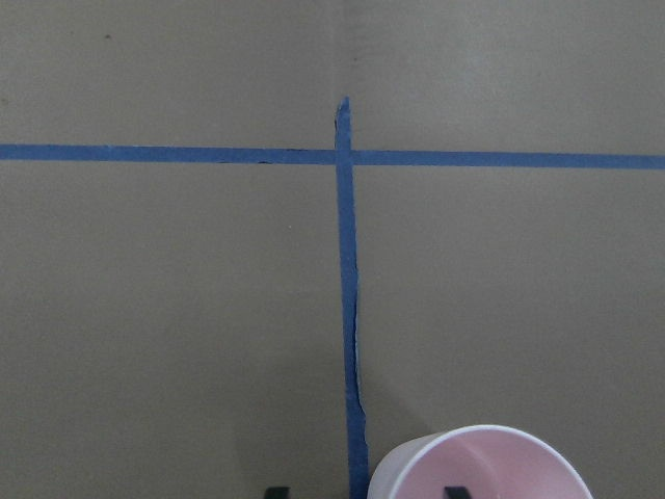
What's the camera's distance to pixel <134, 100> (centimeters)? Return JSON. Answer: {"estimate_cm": 28.4}
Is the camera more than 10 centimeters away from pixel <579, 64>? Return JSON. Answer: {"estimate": true}
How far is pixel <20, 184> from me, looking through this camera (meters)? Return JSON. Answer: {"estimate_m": 0.262}
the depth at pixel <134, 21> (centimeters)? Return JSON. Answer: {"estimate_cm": 30.0}
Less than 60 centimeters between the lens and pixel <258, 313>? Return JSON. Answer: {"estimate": true}
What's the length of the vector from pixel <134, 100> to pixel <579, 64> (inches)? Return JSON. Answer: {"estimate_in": 11.3}
